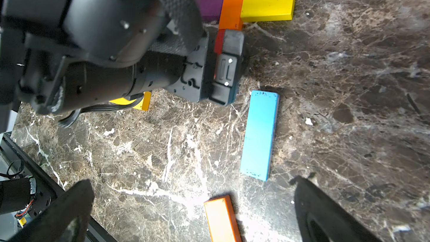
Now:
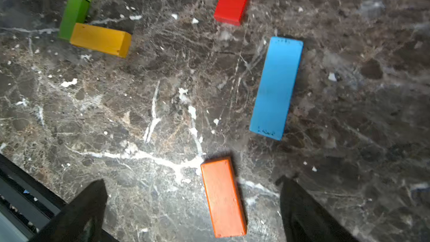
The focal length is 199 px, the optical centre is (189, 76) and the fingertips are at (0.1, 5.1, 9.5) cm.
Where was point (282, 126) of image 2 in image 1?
[266, 168]
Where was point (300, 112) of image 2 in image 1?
[284, 154]
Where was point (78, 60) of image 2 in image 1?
[115, 113]
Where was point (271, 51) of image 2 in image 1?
[252, 102]
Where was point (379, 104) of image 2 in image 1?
[353, 146]
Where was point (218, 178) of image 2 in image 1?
[218, 215]
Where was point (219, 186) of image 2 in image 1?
[220, 222]
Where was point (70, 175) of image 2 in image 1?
[111, 209]
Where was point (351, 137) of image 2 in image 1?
[331, 178]
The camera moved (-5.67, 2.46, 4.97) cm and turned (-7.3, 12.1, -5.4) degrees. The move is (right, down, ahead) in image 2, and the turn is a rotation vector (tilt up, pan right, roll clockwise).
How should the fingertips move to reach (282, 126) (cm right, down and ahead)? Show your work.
Match in image 1: (266, 168)
Lens distortion: small
Without the rotation = (266, 168) rotated by (7.3, -12.1, 5.4) degrees = (211, 139)
Shift in x = 211 - 282 = -71 px
Pixels from centre = 211 - 189 = 22 px
Depth = (focal length · move right - pixels from centre · move ahead) / shift = (199 · (-5.67) - 22 · 4.97) / (-71) = (-1128.33 - 109.34) / (-71) = -1237.67 / (-71) = 17.4 cm
Right of the camera ≈ 8.2 cm
Down from the camera ≈ 4.1 cm
Offset = (right, down, depth) - fingertips = (8.2, 4.1, 17.4) - (0.1, 5.1, 9.5) = (8.1, -1.0, 7.9) cm
Between the fingers? no
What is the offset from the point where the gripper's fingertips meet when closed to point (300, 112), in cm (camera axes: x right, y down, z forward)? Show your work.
Match in image 1: (284, 154)
Lens distortion: small
Without the rotation = (284, 154) rotated by (7.3, -12.1, 5.4) degrees = (228, 128)
Shift in x = 228 - 300 = -72 px
Pixels from centre = 228 - 189 = 39 px
Depth = (focal length · move right - pixels from centre · move ahead) / shift = (199 · (-5.67) - 39 · 4.97) / (-72) = (-1128.33 - 193.83) / (-72) = -1322.16 / (-72) = 18.4 cm
Right of the camera ≈ 10.3 cm
Down from the camera ≈ 3.1 cm
Offset = (right, down, depth) - fingertips = (10.3, 3.1, 18.4) - (0.1, 5.1, 9.5) = (10.2, -2.0, 8.9) cm
Between the fingers? no
